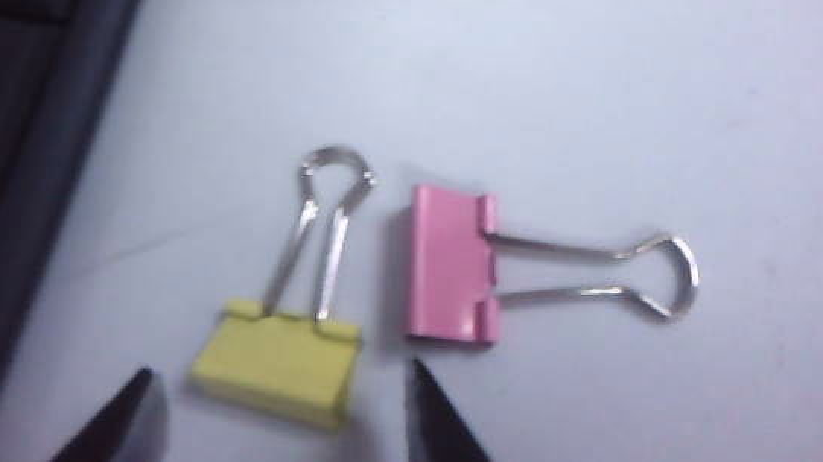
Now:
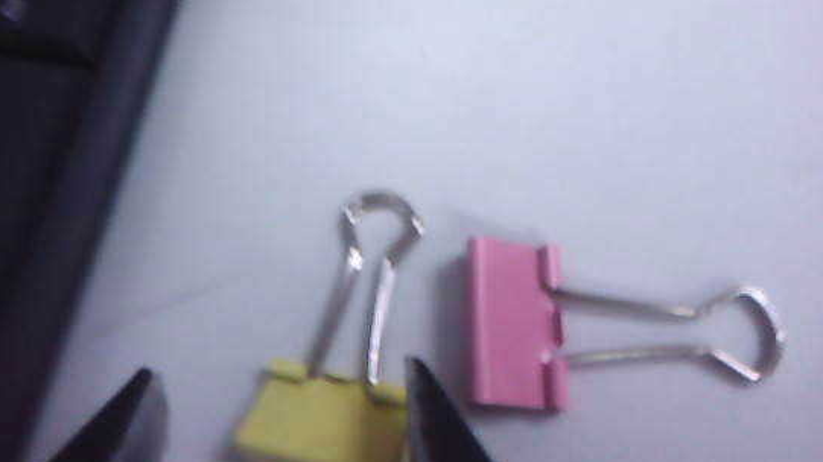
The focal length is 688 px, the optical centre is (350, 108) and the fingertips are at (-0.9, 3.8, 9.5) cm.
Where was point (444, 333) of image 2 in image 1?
[390, 274]
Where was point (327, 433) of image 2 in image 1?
[279, 366]
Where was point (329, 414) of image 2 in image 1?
[281, 348]
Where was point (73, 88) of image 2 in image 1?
[47, 46]
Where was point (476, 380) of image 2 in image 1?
[414, 316]
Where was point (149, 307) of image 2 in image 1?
[119, 254]
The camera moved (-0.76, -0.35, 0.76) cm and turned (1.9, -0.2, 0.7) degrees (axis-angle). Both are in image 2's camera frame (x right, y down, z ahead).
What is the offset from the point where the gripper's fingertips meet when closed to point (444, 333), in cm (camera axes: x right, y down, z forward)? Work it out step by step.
Match in image 1: (390, 274)
Lens distortion: small
Without the rotation = (390, 274) rotated by (-1.9, 0.2, -0.7) degrees = (395, 298)
Parallax in x = 395 − 444 = -49 px
Pixels from centre = 395 − 350 = 45 px
Depth = (focal length × move right − pixels from centre × move ahead) ÷ parallax = (688 × (-0.76) − 45 × 0.76) ÷ (-49) = (-522.88 − 34.2) ÷ (-49) = -557.08 ÷ (-49) = 11.4 cm
Right of the camera = (x − centre x) × depth ÷ focal length = (444 − 350) × 11.4 ÷ 688 = 1.6 cm
Down from the camera = (y − centre y) × depth ÷ focal length = (333 − 108) × 11.4 ÷ 688 = 3.7 cm
Offset = (right, down, depth) − fingertips = (1.6, 3.7, 11.4) − (-0.9, 3.8, 9.5) = (2.5, -0.1, 1.9) cm
Would the fingertips close on that exact spot? no
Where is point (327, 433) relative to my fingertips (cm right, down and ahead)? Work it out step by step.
Match in image 1: (279, 366)
Lens distortion: small
Without the rotation = (279, 366) rotated by (-1.9, 0.2, -0.7) degrees = (284, 393)
Parallax in x = 284 − 327 = -43 px
Pixels from centre = 284 − 350 = -66 px
Depth = (focal length × move right − pixels from centre × move ahead) ÷ parallax = (688 × (-0.76) − (-66) × 0.76) ÷ (-43) = (-522.88 − (-50.16)) ÷ (-43) = -472.72 ÷ (-43) = 11.0 cm
Right of the camera = (x − centre x) × depth ÷ focal length = (327 − 350) × 11.0 ÷ 688 = -0.4 cm
Down from the camera = (y − centre y) × depth ÷ focal length = (433 − 108) × 11.0 ÷ 688 = 5.2 cm
Offset = (right, down, depth) − fingertips = (-0.4, 5.2, 11.0) − (-0.9, 3.8, 9.5) = (0.5, 1.4, 1.5) cm
Would the fingertips close on that exact spot? no
